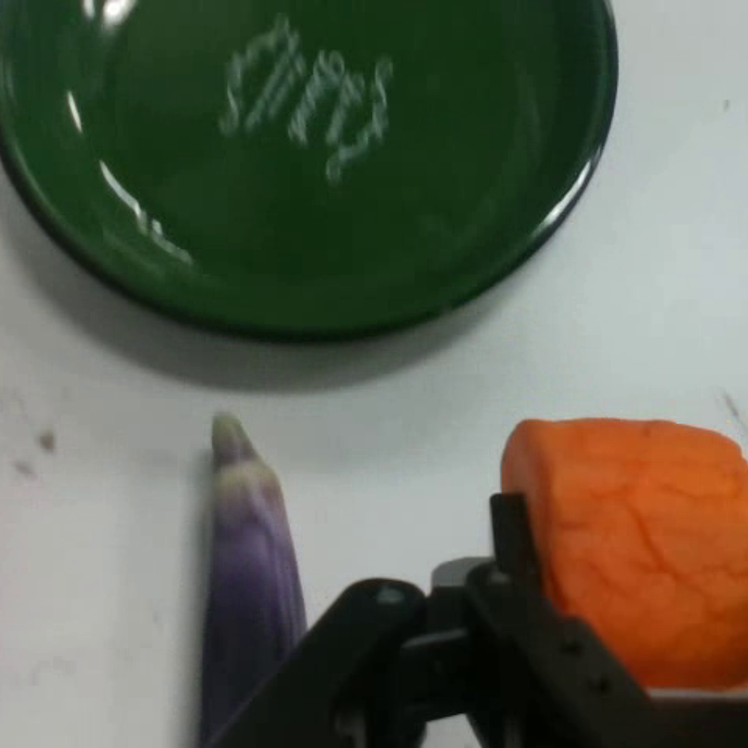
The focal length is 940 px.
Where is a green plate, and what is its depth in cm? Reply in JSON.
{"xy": [270, 167], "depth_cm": 35.4}
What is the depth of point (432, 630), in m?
0.132
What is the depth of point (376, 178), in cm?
35.6
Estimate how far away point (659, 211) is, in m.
0.367
